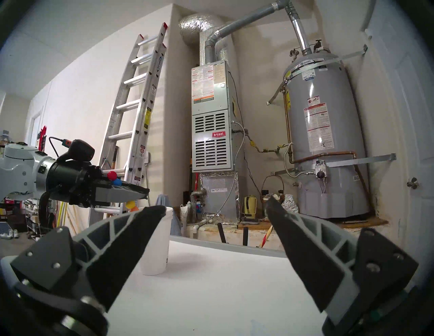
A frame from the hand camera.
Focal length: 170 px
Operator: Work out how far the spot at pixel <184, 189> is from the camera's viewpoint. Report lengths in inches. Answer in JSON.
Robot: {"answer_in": 70.5}
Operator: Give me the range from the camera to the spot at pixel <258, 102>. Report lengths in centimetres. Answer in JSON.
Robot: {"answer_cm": 204.9}
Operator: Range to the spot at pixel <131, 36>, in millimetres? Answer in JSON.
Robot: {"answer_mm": 1873}
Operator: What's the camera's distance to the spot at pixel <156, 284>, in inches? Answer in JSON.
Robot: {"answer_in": 10.2}
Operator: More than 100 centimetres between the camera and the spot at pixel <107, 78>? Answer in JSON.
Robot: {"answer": true}
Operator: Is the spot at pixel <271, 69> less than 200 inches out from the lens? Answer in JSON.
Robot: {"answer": true}
